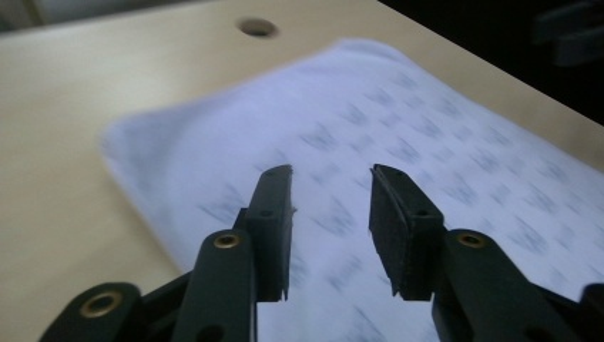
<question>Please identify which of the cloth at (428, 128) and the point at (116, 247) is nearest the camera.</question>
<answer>point at (116, 247)</answer>
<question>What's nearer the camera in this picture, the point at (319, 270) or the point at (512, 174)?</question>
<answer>point at (319, 270)</answer>
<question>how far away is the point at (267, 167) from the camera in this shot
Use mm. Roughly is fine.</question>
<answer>248</answer>
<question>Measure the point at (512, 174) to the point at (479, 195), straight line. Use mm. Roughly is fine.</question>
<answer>57</answer>
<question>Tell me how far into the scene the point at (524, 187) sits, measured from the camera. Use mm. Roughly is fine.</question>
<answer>292</answer>
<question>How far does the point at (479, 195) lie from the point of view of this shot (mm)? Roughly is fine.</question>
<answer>273</answer>
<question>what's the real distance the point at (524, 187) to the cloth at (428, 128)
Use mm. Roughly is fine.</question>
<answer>105</answer>
